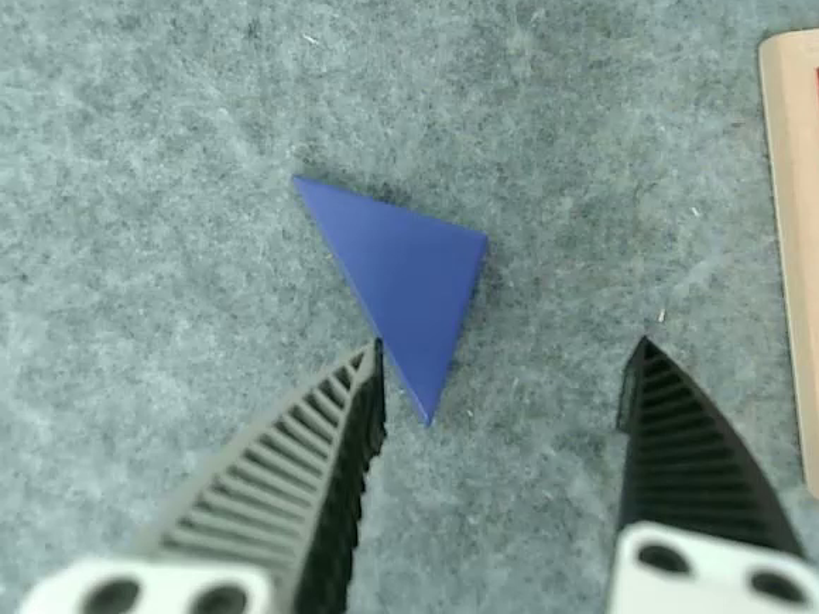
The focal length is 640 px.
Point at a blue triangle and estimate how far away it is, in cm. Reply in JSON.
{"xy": [403, 277], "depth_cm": 14.9}
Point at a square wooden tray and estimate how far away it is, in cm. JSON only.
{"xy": [791, 219], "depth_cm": 16.6}
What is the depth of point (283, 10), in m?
0.156
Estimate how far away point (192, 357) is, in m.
0.153
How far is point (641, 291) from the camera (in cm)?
16.7
